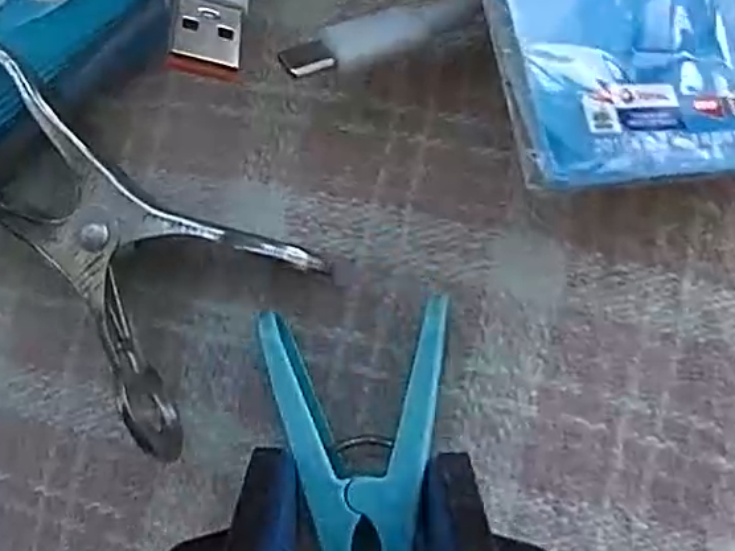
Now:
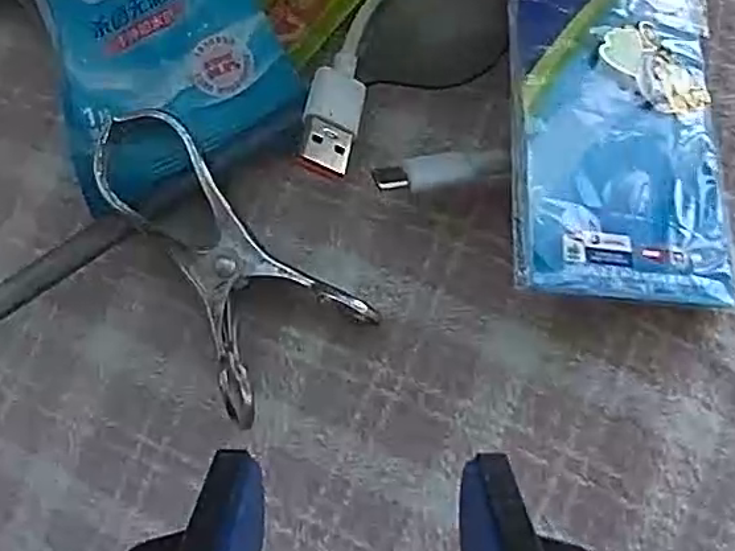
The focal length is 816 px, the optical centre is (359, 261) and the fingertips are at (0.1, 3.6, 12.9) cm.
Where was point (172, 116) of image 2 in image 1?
out of view
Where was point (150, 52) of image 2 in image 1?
out of view
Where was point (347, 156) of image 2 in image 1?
[238, 42]
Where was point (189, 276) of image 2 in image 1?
[49, 258]
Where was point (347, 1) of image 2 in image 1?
out of view
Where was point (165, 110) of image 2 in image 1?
out of view
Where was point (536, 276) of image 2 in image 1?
[553, 163]
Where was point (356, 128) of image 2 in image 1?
[245, 2]
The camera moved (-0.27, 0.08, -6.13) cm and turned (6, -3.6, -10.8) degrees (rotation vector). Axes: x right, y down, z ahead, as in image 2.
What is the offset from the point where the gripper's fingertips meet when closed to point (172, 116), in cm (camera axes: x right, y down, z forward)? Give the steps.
Match in image 1: out of view, so can't triangulate
Depth ≈ 19.5 cm
Right of the camera ≈ -4.6 cm
Down from the camera ≈ -3.6 cm
From the fingertips = (right, down, depth) - fingertips = (-4.6, -3.6, 19.5) - (0.1, 3.6, 12.9) = (-4.7, -7.2, 6.6) cm
Between the fingers? no
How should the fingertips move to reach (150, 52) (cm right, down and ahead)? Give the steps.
Match in image 1: out of view, so can't triangulate
Depth ≈ 20.6 cm
Right of the camera ≈ -5.5 cm
Down from the camera ≈ -5.5 cm
From the fingertips = (right, down, depth) - fingertips = (-5.5, -5.5, 20.6) - (0.1, 3.6, 12.9) = (-5.6, -9.1, 7.7) cm
Between the fingers? no
